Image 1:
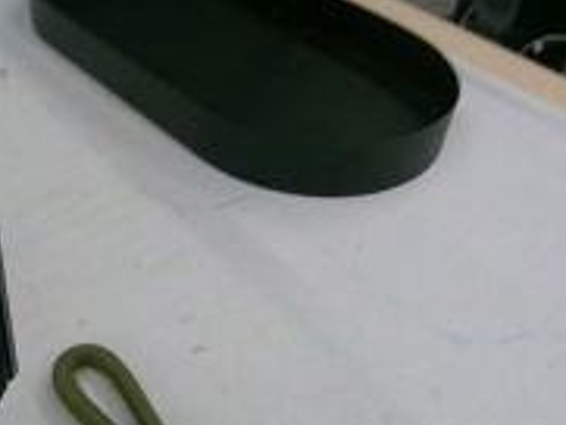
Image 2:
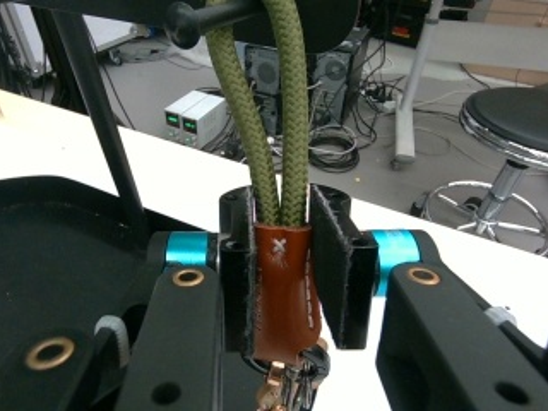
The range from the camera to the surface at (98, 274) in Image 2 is 24.4 cm.
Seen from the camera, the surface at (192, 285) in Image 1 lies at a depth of 26.6 cm.
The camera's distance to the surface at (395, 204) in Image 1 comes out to 32.4 cm.
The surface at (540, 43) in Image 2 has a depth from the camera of 139.0 cm.
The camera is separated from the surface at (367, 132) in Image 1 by 35.9 cm.
